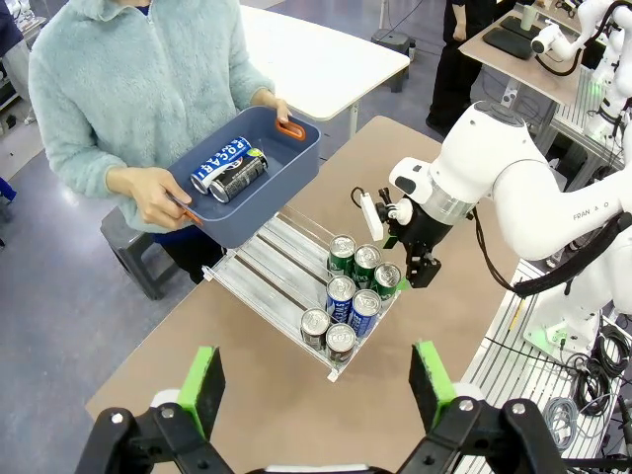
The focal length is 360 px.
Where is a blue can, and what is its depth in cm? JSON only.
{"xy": [211, 168], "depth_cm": 65.4}
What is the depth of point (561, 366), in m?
0.79
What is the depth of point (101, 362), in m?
1.51
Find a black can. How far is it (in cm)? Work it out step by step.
Position in the image: (242, 172)
Endpoints: (214, 196), (263, 153)
Size in pixels = sqrt((263 - 214)**2 + (196 - 153)**2) = 65 px
Actual size ~ 12.4 cm
Depth = focal length * actual size / size in pixels = 360 * 12.4 / 65 = 68.7 cm
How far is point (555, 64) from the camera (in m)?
1.44
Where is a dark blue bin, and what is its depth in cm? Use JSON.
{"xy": [231, 222], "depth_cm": 57.3}
